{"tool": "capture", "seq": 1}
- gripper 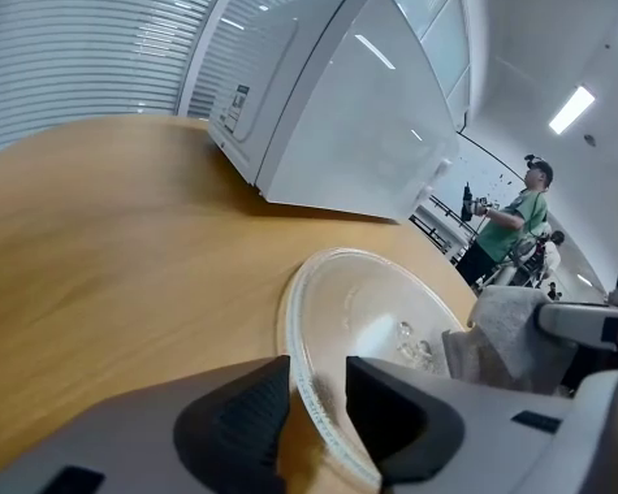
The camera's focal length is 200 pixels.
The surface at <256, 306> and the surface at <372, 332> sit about 3.5 inches from each other.
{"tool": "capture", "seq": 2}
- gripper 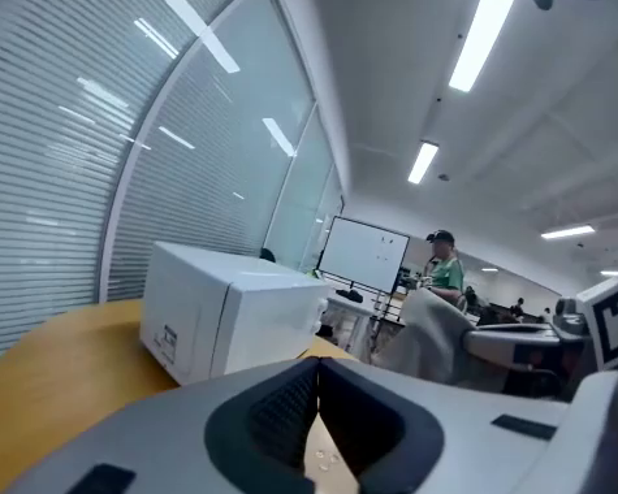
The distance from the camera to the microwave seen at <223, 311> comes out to 10.5 inches.
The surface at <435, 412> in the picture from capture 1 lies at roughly 1.6 inches from the camera.
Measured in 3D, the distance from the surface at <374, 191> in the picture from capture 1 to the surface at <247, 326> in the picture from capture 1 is 11.5 inches.
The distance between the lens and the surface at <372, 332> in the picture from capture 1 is 5.4 inches.
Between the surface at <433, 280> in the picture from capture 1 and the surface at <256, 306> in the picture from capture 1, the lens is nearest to the surface at <256, 306> in the picture from capture 1.
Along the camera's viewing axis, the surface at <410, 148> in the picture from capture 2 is 122.2 inches out.
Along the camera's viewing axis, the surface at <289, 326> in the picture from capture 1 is 4.9 inches out.
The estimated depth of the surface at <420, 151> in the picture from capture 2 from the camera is 93.3 inches.
